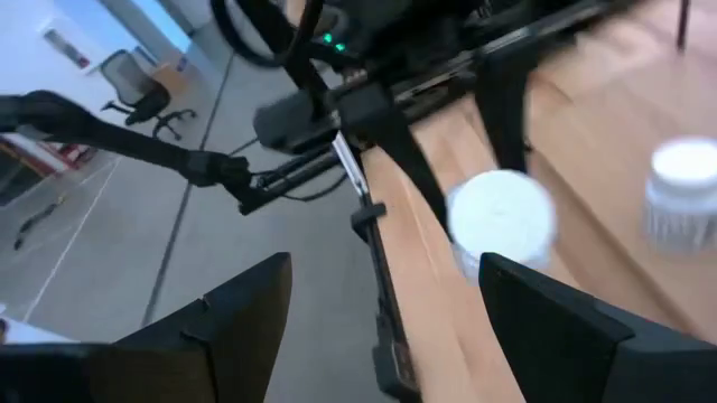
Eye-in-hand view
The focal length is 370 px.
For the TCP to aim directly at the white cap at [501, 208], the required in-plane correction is 5 cm to the right and 0 cm up.
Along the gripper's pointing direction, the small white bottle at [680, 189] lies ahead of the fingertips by 16 cm.
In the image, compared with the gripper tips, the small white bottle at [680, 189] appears higher.
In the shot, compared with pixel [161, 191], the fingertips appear lower.
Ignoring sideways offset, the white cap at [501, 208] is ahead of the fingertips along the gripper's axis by 4 cm.
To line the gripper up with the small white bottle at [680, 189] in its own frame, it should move 23 cm to the right and 3 cm down.
